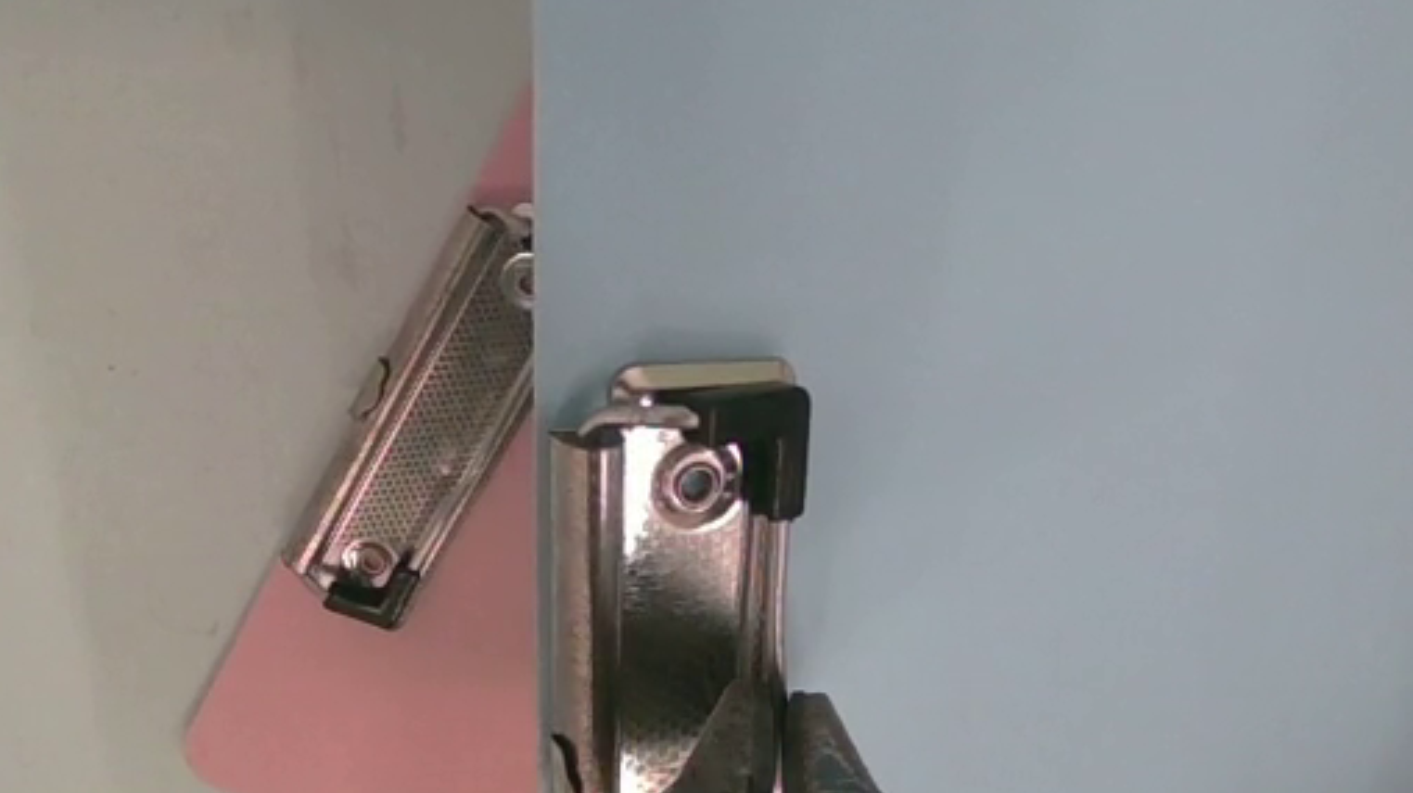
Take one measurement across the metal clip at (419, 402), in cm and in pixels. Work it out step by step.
Real size ≈ 3.1 cm
Endpoints: (370, 373), (501, 450)
Size in the image = √((501 − 370)² + (450 − 373)²) = 152 px
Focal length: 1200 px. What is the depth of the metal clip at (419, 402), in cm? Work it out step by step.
Depth = focal length × real size / size in the image = 1200 × 3.1 / 152 = 24.5 cm
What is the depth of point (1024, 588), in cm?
22.6
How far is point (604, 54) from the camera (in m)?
0.176
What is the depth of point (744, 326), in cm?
19.4
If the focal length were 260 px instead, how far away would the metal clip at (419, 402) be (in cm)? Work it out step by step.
Depth = focal length × real size / size in the image = 260 × 3.1 / 152 = 5.3 cm
